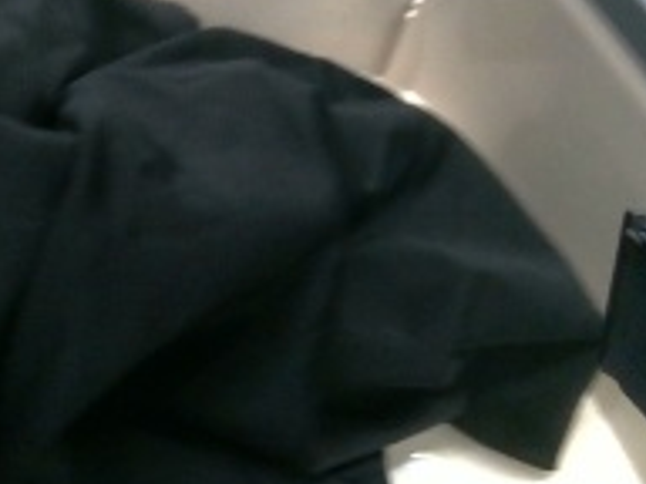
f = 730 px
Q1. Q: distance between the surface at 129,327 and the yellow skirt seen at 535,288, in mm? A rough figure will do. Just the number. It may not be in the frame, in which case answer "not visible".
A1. not visible

